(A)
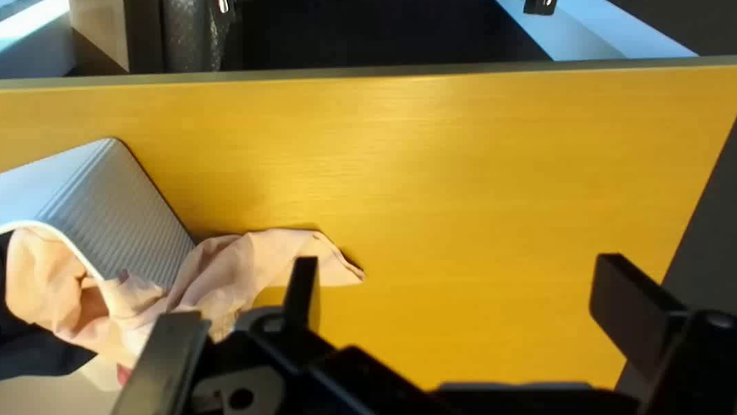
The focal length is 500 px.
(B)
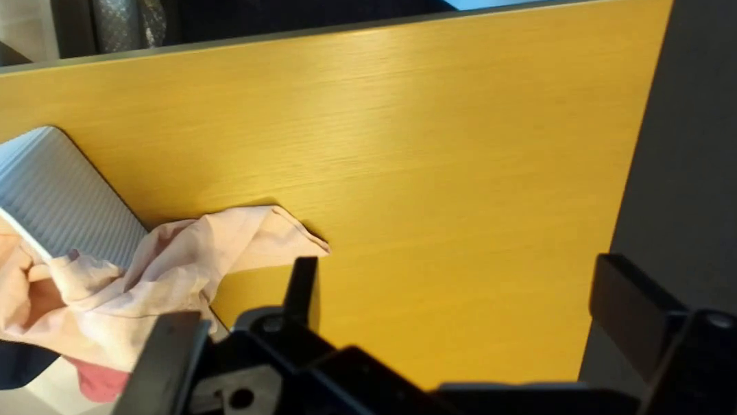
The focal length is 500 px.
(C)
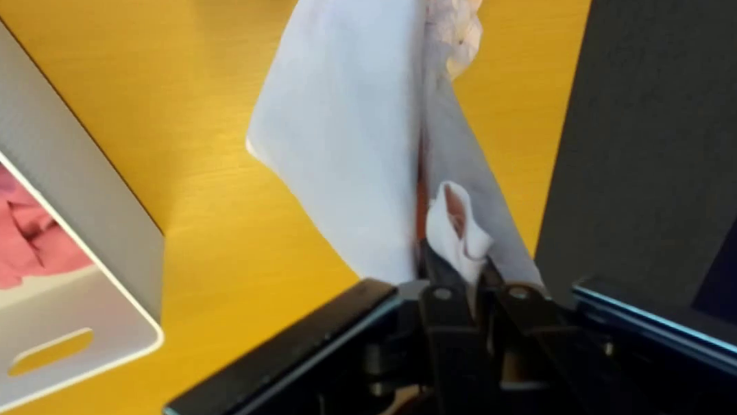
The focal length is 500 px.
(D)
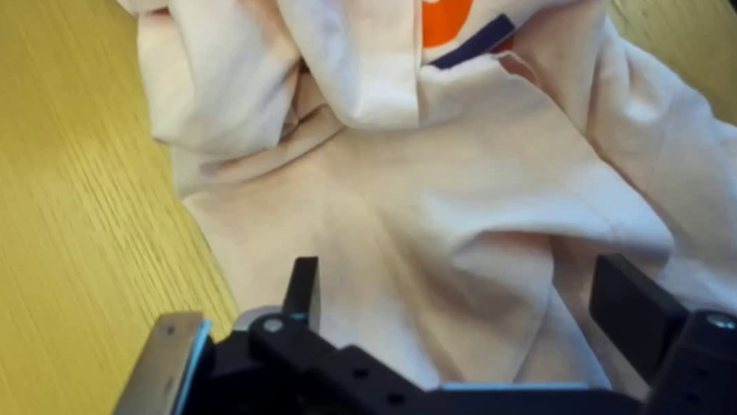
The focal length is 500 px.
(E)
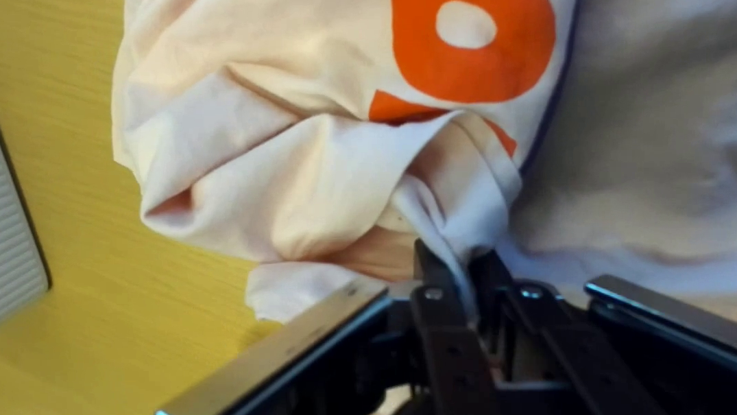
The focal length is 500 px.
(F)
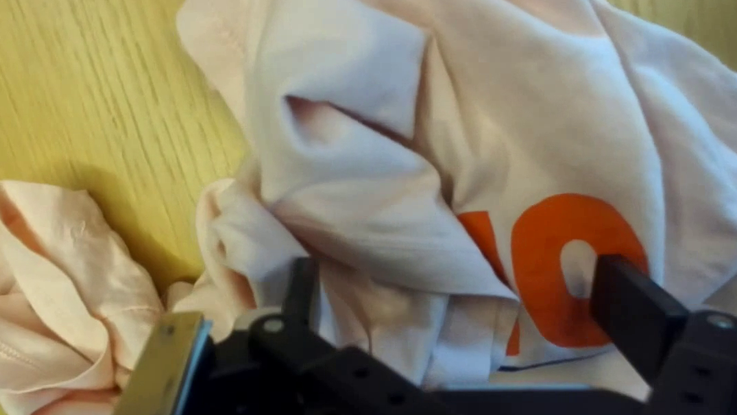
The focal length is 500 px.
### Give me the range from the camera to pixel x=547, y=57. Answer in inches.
6.3

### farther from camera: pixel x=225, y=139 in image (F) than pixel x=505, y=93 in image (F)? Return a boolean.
True

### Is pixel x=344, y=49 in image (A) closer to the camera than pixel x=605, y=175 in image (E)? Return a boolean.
False

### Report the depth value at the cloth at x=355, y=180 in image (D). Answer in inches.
8.4

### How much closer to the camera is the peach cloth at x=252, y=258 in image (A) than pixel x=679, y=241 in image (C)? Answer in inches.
55.9

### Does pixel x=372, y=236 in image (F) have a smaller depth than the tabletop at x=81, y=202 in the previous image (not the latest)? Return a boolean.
True

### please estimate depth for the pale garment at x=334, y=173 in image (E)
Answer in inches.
6.8

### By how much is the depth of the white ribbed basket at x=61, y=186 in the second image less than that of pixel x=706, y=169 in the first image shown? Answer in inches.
4.3

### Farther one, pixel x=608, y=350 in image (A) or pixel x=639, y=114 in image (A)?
pixel x=608, y=350 in image (A)

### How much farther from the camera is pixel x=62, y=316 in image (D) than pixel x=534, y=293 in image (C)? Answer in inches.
4.6

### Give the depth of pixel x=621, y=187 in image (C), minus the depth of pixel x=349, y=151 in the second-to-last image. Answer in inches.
62.6

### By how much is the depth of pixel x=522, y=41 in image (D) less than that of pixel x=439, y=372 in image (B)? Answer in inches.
22.2

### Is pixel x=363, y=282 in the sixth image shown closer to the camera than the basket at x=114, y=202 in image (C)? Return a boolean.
True

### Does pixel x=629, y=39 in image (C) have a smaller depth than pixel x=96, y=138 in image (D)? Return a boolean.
False

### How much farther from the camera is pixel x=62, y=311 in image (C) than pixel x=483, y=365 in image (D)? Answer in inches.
16.0

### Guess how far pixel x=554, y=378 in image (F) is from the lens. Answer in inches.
7.2

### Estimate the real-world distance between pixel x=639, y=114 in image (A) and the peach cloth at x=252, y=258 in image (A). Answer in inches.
16.9

